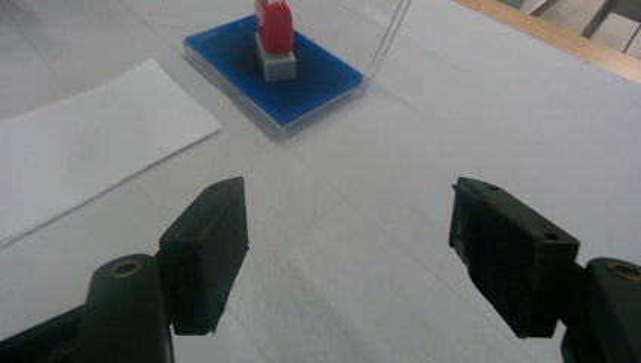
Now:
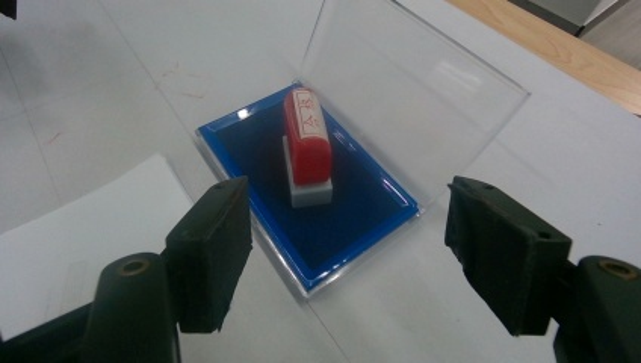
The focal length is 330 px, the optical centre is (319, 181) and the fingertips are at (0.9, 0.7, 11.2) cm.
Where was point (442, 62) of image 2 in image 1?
out of view
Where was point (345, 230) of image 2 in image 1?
[308, 92]
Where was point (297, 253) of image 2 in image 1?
[271, 106]
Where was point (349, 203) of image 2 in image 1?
[310, 76]
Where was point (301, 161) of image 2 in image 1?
[270, 26]
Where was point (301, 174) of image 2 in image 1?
[271, 40]
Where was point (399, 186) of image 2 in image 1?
[347, 64]
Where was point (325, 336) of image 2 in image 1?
[298, 161]
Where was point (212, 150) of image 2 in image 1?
[198, 52]
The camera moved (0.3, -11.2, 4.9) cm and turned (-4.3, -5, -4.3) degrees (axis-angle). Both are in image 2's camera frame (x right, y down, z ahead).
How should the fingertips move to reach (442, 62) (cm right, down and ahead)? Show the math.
Match in image 1: out of view, so can't triangulate
Estimated depth ≈ 20.0 cm
Right of the camera = (x - centre x) · depth / focal length = (442 - 319) · 20.0 / 330 = 7.5 cm
Down from the camera = (y - centre y) · depth / focal length = (62 - 181) · 20.0 / 330 = -7.2 cm
Offset = (right, down, depth) - fingertips = (7.5, -7.2, 20.0) - (0.9, 0.7, 11.2) = (6.6, -7.9, 8.8) cm
Between the fingers? no
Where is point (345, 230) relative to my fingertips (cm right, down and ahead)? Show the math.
Match in image 1: (308, 92)
Lens distortion: small
Corrected for the turn = (308, 92) rotated by (4.3, 5, 4.3) degrees = (345, 65)
Parallax in y = 65 - 230 = -165 px
Pixels from centre = 65 - 181 = -116 px
Depth = (focal length · move down - pixels from centre · move ahead) / parallax = (330 · (-11.2) - (-116) · 4.9) / (-165) = (-3696 - (-568.4)) / (-165) = -3127.6 / (-165) = 19.0 cm
Right of the camera = (x - centre x) · depth / focal length = (345 - 319) · 19.0 / 330 = 1.5 cm
Down from the camera = (y - centre y) · depth / focal length = (230 - 181) · 19.0 / 330 = 2.8 cm
Offset = (right, down, depth) - fingertips = (1.5, 2.8, 19.0) - (0.9, 0.7, 11.2) = (0.6, 2.1, 7.8) cm
Between the fingers? no
